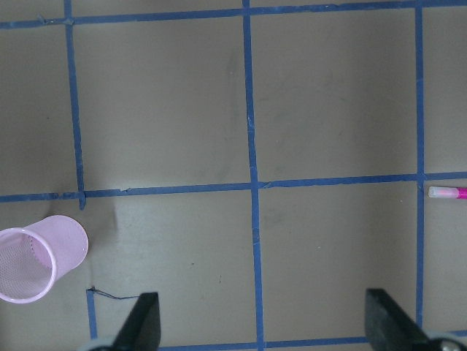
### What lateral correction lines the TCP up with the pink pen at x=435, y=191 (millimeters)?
right by 271

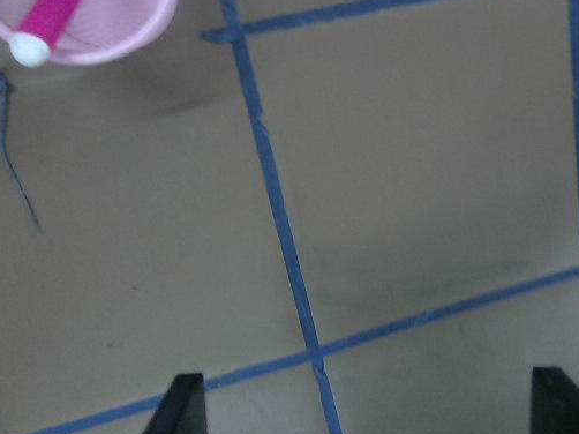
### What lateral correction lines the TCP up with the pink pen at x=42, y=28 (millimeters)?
left by 133

